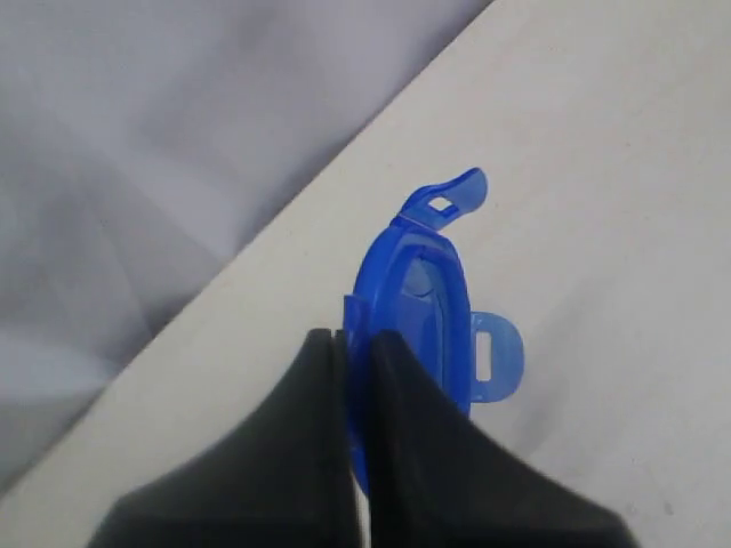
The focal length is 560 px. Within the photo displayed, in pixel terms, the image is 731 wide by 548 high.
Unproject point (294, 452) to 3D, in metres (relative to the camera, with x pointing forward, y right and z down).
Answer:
(0.070, -0.009, 0.025)

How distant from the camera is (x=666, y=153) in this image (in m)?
0.310

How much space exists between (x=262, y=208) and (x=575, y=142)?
22.1cm

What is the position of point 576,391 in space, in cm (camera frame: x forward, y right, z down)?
(26.8, 10.1, 6.7)

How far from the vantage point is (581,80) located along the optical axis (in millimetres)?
364

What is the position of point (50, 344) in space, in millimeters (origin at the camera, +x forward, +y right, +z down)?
(371, -204, 62)

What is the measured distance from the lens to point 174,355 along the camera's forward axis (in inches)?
16.04

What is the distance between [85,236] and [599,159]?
312 mm

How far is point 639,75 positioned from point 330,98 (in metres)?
0.201

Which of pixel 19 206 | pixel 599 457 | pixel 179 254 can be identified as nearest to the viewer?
pixel 599 457

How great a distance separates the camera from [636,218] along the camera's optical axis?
0.978 feet

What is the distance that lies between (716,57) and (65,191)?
38.3 centimetres

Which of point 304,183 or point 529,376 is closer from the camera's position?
point 529,376

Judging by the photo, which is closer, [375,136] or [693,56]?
[693,56]

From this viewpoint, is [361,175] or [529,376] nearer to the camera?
[529,376]

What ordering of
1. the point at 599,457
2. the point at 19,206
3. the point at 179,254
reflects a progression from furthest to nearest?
the point at 179,254
the point at 19,206
the point at 599,457

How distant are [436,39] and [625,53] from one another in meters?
0.141

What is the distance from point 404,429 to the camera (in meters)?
0.078

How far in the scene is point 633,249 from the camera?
29.1 cm

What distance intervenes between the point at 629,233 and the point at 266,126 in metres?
0.237

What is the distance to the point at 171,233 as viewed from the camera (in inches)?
15.17

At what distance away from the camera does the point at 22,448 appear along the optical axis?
0.397 meters

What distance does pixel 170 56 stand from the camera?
0.327 metres
